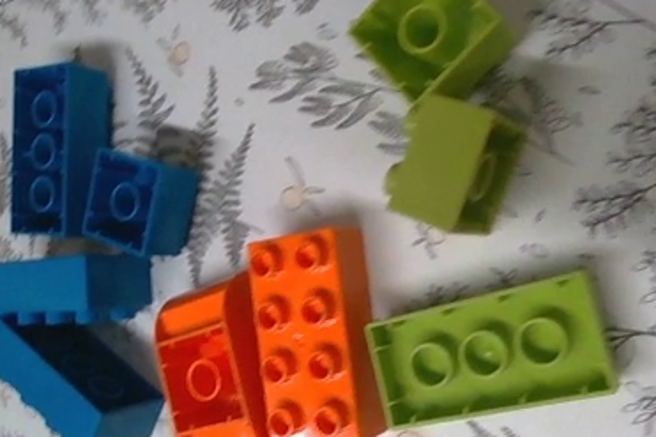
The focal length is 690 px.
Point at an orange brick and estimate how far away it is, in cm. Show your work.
Location: (306, 276)
Edge pixels: (258, 344), (364, 332)
Apparent span = √((364 - 258)² + (344 - 332)²) = 107 px
Actual span ≈ 3.3 cm
Depth = focal length × actual span / apparent span = 690 × 3.3 / 107 = 21.3 cm
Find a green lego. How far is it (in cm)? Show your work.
Location: (526, 345)
Edge pixels: (477, 298), (505, 409)
Apparent span = √((505 - 477)² + (409 - 298)²) = 114 px
Actual span ≈ 3.1 cm
Depth = focal length × actual span / apparent span = 690 × 3.1 / 114 = 18.8 cm
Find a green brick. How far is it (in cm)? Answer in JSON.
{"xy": [428, 29], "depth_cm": 18.9}
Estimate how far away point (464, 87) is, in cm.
19.3
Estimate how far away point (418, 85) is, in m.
0.186
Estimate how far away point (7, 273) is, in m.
0.254
